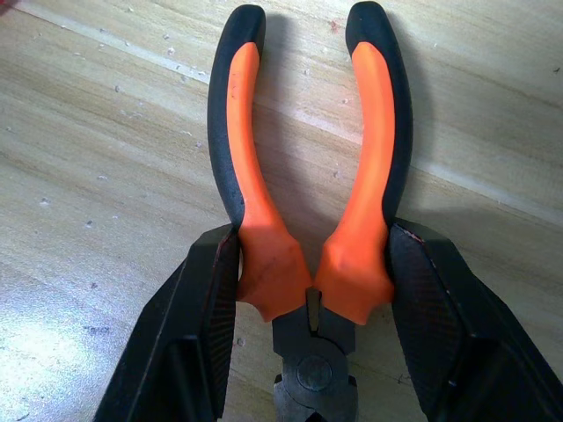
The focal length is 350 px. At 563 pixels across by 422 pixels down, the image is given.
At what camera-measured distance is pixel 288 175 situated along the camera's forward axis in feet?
0.360

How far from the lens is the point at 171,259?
108 millimetres

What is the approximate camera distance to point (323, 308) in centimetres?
8.6

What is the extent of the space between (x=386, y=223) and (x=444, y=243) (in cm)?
1.8

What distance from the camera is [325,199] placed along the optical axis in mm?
108

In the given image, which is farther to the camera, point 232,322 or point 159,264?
point 159,264

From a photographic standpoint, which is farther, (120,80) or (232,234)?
(120,80)

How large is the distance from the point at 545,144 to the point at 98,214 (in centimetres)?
14.6

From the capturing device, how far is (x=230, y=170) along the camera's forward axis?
0.093 metres

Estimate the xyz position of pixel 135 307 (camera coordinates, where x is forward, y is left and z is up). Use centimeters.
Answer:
(10.6, 4.3, -3.0)

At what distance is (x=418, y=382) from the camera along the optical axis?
7.5 centimetres

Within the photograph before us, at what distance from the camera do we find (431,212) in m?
0.106

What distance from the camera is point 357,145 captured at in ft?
0.363

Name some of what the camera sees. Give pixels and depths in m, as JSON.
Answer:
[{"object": "pliers", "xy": [374, 145], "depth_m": 0.093}]

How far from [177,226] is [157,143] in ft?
0.094

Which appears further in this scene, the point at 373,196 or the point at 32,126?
the point at 32,126

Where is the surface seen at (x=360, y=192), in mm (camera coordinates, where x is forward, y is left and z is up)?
(91, -22, 5)

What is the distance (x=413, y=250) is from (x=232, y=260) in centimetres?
4.2
